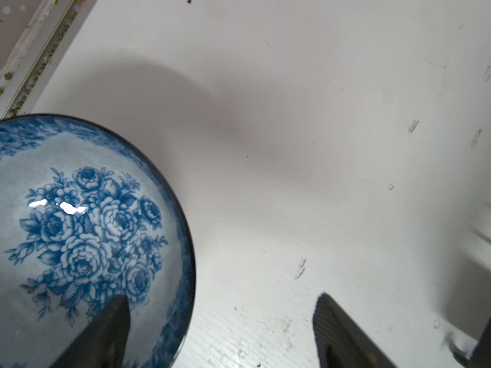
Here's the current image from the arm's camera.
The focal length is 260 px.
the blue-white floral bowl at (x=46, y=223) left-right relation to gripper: Left
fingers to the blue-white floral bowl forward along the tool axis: 5 cm
